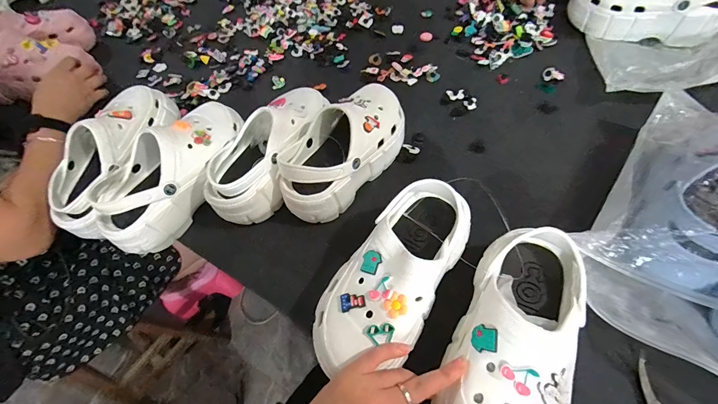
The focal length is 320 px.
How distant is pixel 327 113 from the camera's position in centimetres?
47.1

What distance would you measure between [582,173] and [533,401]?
35.8 cm

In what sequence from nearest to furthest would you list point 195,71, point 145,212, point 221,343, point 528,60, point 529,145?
point 145,212 → point 529,145 → point 528,60 → point 195,71 → point 221,343

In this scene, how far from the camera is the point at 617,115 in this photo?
1.743 feet

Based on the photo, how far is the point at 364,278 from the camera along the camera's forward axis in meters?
0.34

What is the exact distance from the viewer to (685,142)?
408 mm

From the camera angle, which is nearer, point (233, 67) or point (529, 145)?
point (529, 145)

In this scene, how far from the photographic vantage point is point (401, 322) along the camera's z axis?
311 millimetres

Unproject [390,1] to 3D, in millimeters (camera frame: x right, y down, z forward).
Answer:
(80, -505, 814)

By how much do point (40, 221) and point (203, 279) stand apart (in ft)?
2.19

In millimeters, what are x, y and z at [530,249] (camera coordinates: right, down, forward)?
(196, 54, 370)

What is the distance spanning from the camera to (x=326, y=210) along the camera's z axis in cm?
44.3

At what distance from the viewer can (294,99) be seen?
1.702 ft

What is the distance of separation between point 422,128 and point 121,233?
18.76 inches

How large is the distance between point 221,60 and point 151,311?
84.2 cm

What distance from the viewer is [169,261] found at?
28.61 inches

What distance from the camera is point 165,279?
746 millimetres

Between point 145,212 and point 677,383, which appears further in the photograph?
point 145,212

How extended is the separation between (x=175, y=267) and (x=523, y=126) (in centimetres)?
78.6

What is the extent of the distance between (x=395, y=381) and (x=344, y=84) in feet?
1.77

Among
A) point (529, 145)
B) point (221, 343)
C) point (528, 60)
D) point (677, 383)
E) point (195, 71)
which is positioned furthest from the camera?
point (221, 343)

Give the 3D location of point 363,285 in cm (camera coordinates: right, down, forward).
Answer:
(0.4, 8.8, 34.0)

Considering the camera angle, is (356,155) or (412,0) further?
(412,0)
